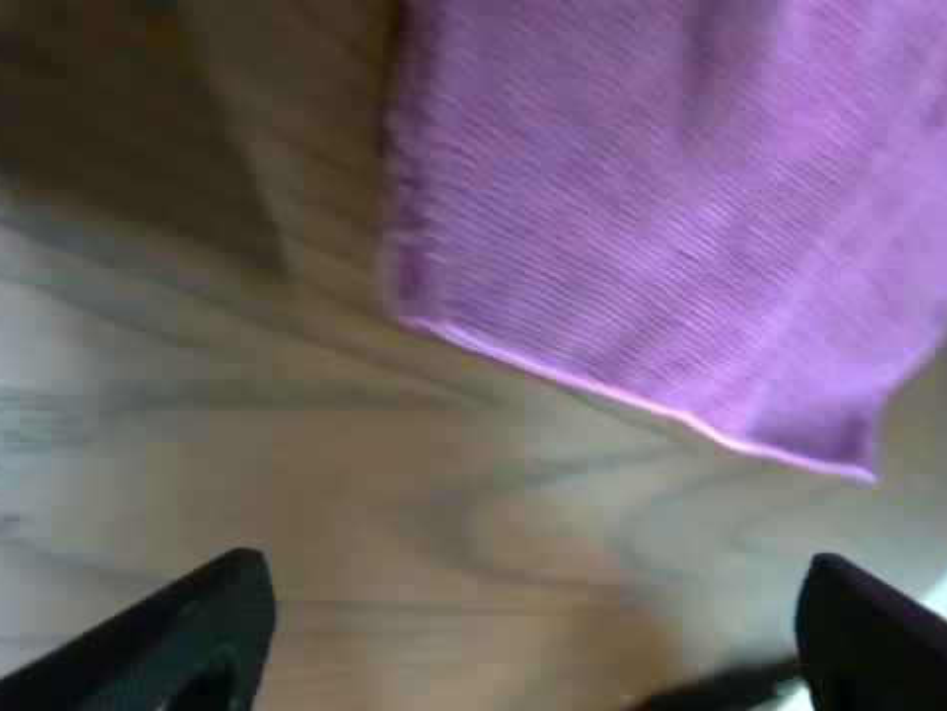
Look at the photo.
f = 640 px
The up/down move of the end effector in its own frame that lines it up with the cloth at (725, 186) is 3.9 cm up.
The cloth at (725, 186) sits 11.5 cm from the gripper's fingertips.
